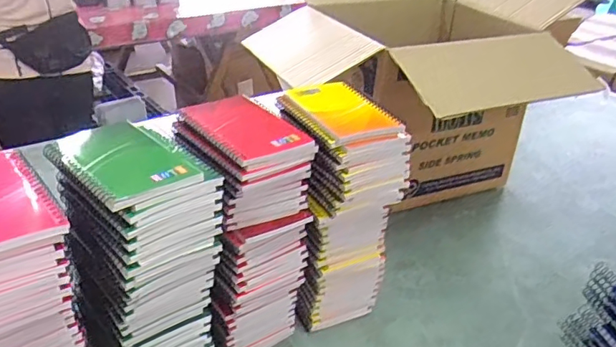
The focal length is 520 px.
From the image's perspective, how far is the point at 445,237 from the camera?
872mm

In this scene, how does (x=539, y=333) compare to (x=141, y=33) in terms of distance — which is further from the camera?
(x=141, y=33)

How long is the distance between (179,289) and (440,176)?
1.896 feet

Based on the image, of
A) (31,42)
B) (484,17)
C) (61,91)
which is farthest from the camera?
(61,91)

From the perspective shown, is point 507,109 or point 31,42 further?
point 31,42

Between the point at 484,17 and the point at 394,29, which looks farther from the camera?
the point at 394,29

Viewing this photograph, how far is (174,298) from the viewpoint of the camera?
491 mm

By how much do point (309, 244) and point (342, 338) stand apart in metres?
0.148

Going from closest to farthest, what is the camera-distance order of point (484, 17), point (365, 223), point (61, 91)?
point (365, 223) < point (484, 17) < point (61, 91)

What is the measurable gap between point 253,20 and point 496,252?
6.509 ft

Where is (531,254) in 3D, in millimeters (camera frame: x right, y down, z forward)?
(344, 125, 806)

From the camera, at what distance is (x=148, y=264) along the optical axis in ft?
1.405

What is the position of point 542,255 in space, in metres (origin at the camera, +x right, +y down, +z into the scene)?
(0.359, 0.126, 0.801)

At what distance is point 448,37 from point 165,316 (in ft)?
2.947

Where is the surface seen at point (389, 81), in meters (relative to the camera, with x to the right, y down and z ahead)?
(0.122, -0.139, 0.787)

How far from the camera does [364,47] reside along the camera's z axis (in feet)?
2.564

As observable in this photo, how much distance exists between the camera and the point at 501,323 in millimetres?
704

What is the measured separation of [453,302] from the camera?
0.739m

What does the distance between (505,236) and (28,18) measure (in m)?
1.538

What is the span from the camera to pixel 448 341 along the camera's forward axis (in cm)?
66.5

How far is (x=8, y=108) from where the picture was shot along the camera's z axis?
2.068m

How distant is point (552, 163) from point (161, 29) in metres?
1.824

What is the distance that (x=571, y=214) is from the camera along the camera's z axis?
3.057ft
